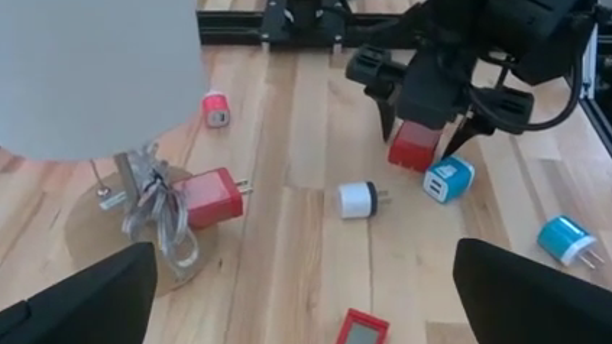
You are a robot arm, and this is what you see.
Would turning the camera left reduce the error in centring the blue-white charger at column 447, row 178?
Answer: No.
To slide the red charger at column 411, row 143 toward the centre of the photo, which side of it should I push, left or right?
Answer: Right.
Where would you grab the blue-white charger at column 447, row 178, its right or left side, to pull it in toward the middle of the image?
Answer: Left.
